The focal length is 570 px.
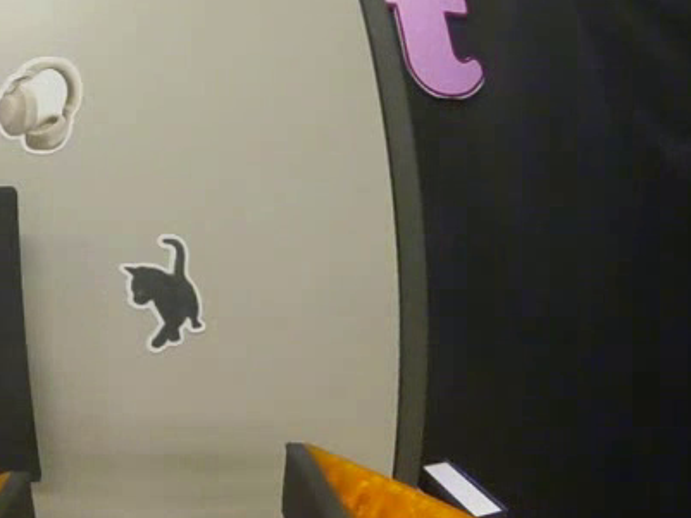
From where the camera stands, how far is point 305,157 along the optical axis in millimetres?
304

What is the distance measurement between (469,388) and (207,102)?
0.724 metres

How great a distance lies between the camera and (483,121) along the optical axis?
2.846ft

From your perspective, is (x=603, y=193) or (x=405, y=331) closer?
(x=405, y=331)

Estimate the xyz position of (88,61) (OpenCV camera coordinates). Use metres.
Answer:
(-0.138, -0.129, 0.266)

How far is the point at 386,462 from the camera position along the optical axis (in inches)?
12.78

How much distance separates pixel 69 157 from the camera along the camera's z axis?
265 mm

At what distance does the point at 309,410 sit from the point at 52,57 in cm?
27.7

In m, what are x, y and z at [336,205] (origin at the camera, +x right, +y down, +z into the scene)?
(-0.004, -0.034, 0.310)

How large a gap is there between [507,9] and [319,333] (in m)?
0.881

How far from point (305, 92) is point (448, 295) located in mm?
594

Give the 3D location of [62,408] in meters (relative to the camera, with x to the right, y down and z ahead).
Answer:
(-0.153, 0.100, 0.269)

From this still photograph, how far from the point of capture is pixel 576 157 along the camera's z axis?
36.55 inches

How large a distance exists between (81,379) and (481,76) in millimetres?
827

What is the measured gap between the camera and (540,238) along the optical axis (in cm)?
89.9

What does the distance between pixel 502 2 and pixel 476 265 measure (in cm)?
54.2

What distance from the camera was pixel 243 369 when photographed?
29.8 centimetres

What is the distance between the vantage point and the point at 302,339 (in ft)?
1.004

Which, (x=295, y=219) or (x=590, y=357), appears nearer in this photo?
(x=295, y=219)

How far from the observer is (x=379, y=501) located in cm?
12.4

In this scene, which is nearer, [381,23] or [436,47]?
[381,23]
